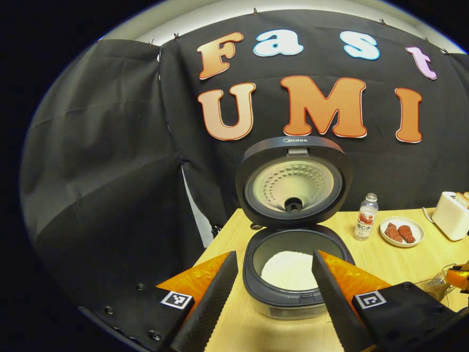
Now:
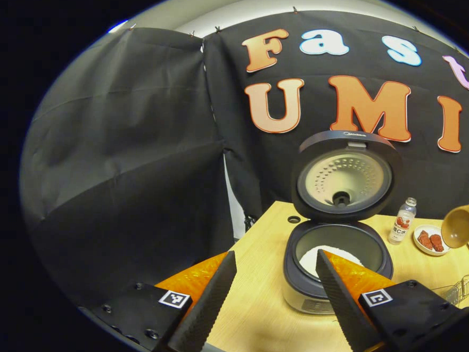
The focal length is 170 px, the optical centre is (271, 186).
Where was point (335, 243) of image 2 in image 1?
[295, 248]
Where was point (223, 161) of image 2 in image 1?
[182, 173]
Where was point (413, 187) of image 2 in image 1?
[372, 182]
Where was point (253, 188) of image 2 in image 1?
[215, 197]
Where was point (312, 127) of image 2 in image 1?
[266, 131]
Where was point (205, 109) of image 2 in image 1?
[160, 120]
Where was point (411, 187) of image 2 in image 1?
[370, 181]
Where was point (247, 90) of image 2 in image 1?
[200, 98]
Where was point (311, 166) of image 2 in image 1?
[255, 177]
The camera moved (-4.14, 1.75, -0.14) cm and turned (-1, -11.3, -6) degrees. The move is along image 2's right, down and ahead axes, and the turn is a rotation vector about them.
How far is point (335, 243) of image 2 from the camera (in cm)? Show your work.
Same point in image 1: (295, 248)
Lens distortion: too large to triangulate
Estimated depth ≈ 42.5 cm
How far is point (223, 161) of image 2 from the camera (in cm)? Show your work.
Same point in image 1: (182, 173)
Lens distortion: too large to triangulate
Estimated depth ≈ 105.9 cm
